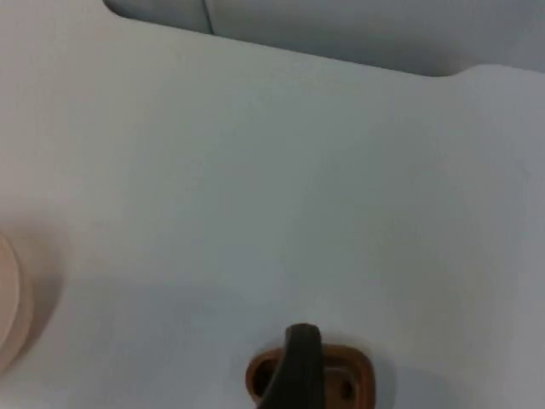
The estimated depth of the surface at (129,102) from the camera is 0.522 m.
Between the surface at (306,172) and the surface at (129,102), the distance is 0.194 m.
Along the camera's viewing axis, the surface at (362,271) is 0.434 m out.
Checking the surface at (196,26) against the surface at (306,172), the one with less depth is the surface at (306,172).
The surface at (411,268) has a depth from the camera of 0.431 m.
